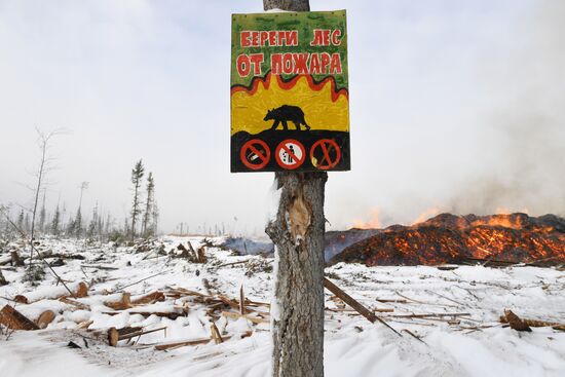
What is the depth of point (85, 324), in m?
4.535
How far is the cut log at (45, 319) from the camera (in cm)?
468.4
